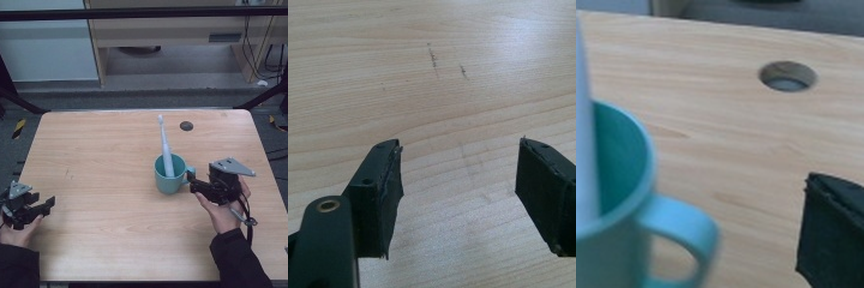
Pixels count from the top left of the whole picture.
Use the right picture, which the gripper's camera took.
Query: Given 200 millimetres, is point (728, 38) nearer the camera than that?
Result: No
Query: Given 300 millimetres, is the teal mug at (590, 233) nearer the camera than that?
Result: Yes
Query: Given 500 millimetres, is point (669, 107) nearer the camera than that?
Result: Yes
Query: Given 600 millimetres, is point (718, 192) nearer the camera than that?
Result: Yes
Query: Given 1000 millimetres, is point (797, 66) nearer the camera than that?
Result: Yes
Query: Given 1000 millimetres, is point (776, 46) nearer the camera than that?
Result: Yes
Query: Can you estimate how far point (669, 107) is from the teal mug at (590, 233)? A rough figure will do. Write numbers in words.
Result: Two hundred twenty-four millimetres
